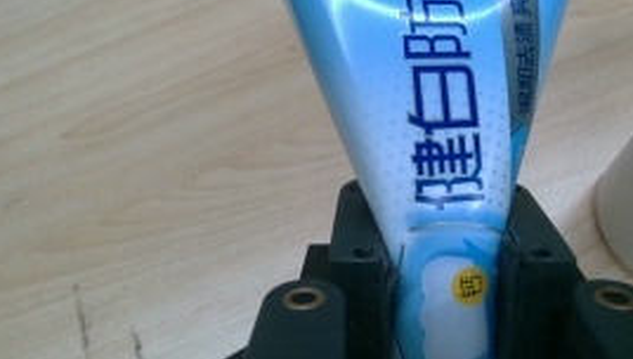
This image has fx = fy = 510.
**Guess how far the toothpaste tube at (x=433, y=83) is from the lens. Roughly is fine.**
about 8 centimetres

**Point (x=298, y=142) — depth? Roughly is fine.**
about 26 centimetres

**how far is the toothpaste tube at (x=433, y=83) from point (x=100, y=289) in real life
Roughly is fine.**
about 20 centimetres

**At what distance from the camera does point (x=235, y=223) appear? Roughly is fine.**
about 24 centimetres

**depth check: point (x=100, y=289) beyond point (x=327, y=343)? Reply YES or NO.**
YES

